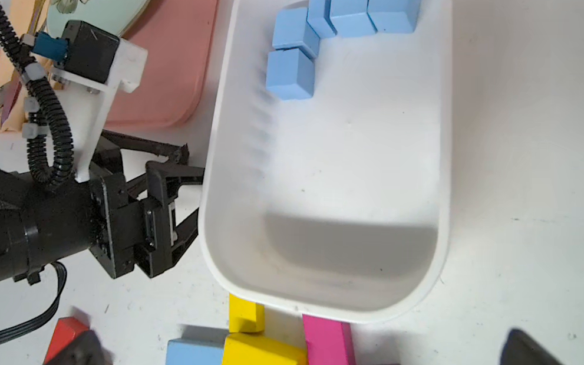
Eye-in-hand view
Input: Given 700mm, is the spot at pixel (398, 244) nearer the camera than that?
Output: Yes
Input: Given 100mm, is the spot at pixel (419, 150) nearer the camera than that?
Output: No
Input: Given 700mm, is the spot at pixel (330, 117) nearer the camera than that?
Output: Yes
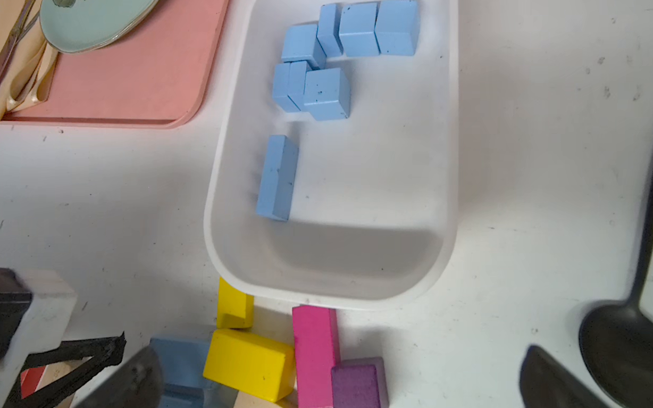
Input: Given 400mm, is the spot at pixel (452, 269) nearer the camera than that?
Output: Yes
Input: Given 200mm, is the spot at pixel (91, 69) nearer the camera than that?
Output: No
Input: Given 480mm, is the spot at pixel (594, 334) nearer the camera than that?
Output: Yes
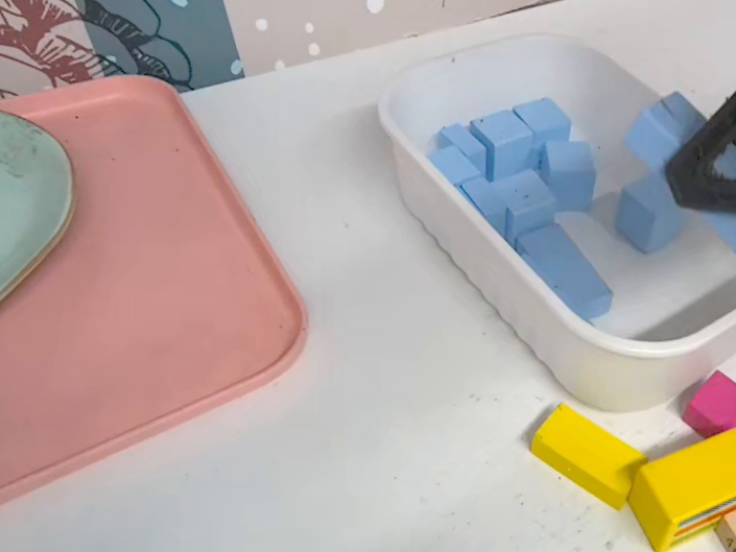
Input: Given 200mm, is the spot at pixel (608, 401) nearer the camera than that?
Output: No
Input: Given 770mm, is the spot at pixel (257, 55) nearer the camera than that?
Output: Yes
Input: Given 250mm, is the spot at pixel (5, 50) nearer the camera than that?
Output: No
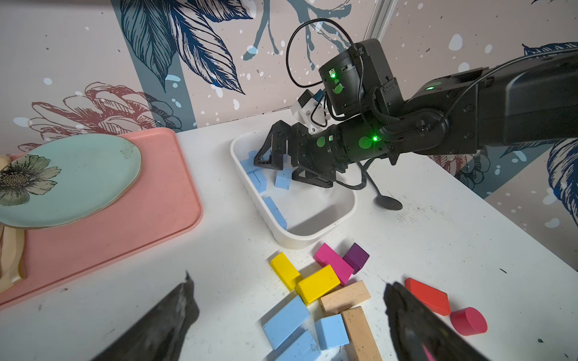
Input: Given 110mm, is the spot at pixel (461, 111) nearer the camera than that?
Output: No
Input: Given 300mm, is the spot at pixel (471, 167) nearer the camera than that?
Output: No
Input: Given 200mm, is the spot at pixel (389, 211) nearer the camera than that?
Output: No
